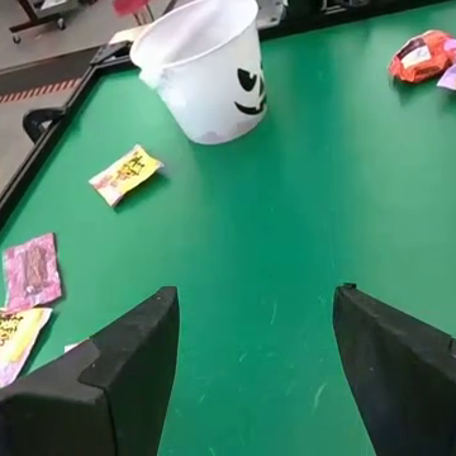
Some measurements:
what's the side-to-side gap from the fingers to the Sour Patch packet at column 29, row 259
Answer in a sentence.
The side-to-side move that centers the gripper on the Sour Patch packet at column 29, row 259 is 224 millimetres to the left.
Would the gripper still be short of the Sour Patch packet at column 29, row 259 after advancing 240 millimetres in the direction it points? (Y/N)
Y.
